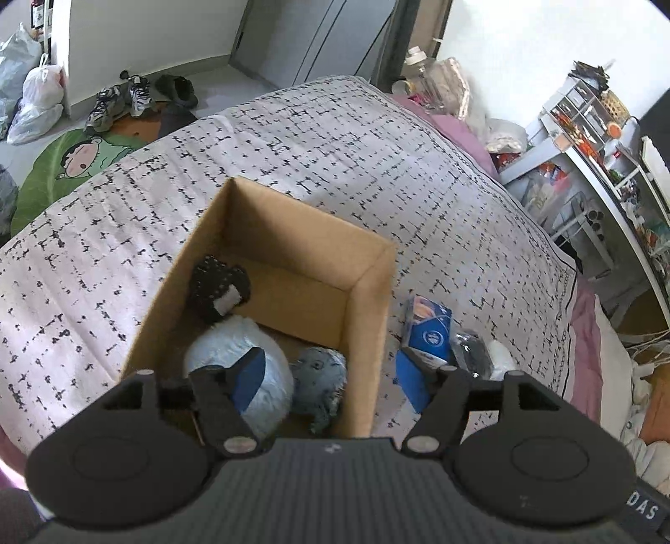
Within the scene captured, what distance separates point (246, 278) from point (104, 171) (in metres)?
0.22

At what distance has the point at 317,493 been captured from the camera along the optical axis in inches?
1.82

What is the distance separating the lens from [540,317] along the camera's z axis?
0.45 m

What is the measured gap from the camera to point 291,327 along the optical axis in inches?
10.94

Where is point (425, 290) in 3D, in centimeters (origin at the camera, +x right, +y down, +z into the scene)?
(11.3, 1.4, 36.6)

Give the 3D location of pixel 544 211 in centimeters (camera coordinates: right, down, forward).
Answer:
(72.9, -23.1, 87.2)

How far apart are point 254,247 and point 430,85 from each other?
2.685 ft

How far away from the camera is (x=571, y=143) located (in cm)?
51.4

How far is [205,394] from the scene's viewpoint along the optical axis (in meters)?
0.08

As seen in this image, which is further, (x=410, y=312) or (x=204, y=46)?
(x=204, y=46)

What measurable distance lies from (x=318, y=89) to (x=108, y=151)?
760mm

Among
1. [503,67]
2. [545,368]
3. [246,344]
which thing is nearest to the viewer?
[246,344]

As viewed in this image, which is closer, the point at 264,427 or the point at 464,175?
the point at 264,427

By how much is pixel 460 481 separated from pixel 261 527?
0.04 m

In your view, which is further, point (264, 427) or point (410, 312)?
point (410, 312)

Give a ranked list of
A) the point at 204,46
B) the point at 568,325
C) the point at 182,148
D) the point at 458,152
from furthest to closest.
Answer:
1. the point at 204,46
2. the point at 458,152
3. the point at 568,325
4. the point at 182,148

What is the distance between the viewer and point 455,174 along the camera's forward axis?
1.868 feet

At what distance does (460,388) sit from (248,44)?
66.89 inches

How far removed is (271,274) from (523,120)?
1091 mm

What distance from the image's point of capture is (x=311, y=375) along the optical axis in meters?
0.23

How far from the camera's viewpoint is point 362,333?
242 millimetres

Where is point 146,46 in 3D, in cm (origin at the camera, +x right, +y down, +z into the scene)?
(-75.0, -94.1, 82.0)

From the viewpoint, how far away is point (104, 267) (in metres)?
0.23
